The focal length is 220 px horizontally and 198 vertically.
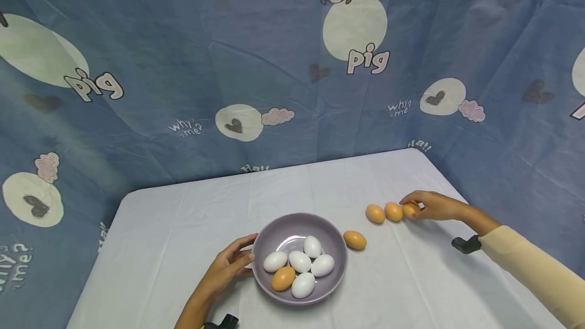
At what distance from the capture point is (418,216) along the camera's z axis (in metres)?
0.530

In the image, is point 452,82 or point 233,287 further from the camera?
point 452,82

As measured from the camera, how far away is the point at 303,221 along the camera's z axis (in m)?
0.505

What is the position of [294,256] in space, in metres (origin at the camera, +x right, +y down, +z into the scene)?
(-0.013, 0.233, 0.504)

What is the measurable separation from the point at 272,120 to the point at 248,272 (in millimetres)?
427

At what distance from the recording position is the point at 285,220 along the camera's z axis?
50.3cm

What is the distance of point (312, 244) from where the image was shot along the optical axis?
51.4cm

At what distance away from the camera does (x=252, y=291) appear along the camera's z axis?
48.9 centimetres

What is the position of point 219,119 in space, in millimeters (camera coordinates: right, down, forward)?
(-209, -128, 573)

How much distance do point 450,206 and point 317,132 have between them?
0.402 metres

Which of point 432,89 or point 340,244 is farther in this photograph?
point 432,89

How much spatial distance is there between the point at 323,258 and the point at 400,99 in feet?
1.673

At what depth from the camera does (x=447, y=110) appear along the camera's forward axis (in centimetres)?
66.5

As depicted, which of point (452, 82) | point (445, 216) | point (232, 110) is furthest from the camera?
point (452, 82)

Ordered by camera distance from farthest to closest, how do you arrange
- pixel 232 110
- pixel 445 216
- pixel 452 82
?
pixel 452 82 → pixel 232 110 → pixel 445 216

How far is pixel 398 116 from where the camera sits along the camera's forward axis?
669 millimetres

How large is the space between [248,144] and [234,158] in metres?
0.077

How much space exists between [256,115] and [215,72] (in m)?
0.154

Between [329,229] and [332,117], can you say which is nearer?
[329,229]

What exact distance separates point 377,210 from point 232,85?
503mm

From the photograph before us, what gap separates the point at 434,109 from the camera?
687mm

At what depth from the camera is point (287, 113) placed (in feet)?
2.008

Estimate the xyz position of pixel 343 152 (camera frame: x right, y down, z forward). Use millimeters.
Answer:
(152, -45, 765)
